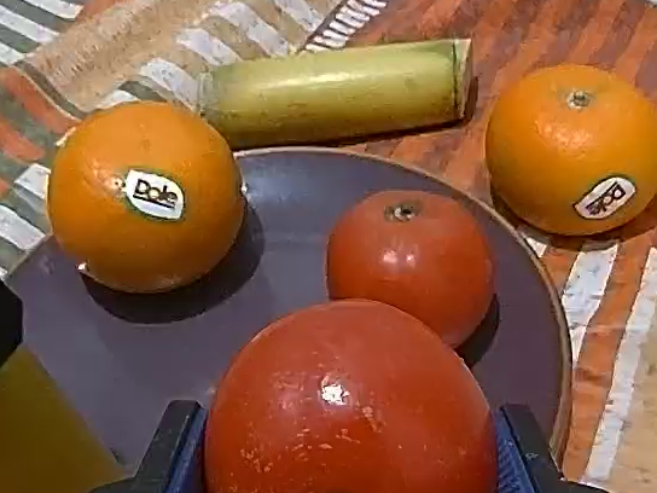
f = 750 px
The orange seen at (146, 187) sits 221 millimeters from the camera.
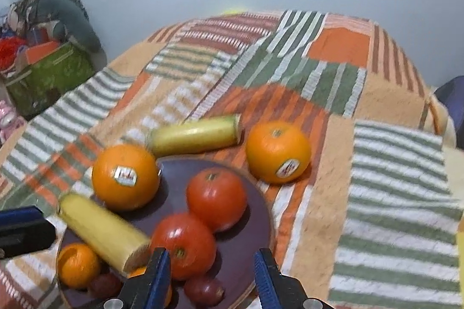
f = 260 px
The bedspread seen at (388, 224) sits 181 millimeters from the camera.
